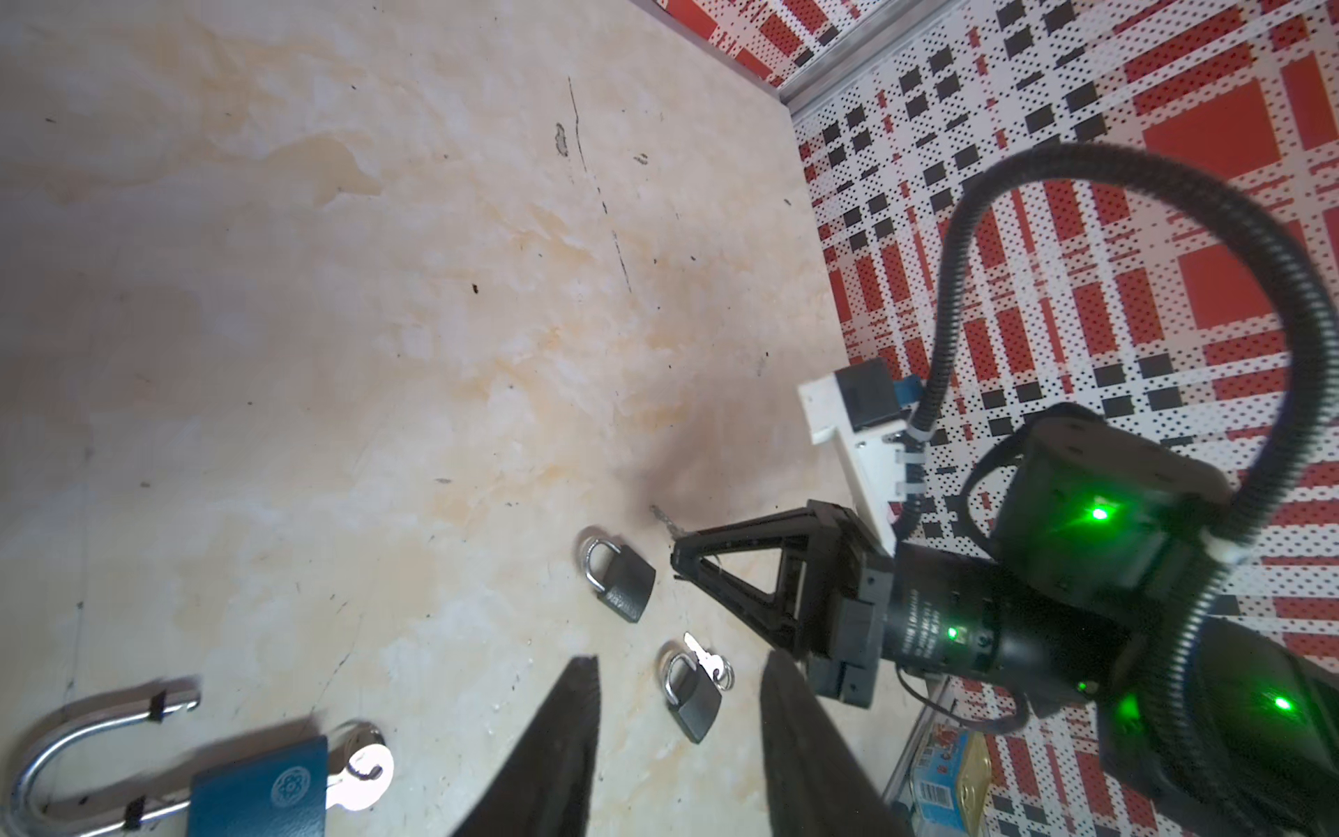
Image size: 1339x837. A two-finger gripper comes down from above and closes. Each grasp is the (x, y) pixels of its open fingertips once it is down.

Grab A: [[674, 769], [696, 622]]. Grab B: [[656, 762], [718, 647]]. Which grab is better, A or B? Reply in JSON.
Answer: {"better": "B", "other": "slips"}

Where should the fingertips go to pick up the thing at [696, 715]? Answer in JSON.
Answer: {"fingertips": [[661, 731], [706, 654]]}

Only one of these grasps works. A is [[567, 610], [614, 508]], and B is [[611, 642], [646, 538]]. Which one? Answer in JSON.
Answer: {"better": "B", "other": "slips"}

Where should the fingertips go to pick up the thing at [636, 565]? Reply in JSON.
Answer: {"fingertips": [[588, 647], [646, 522]]}

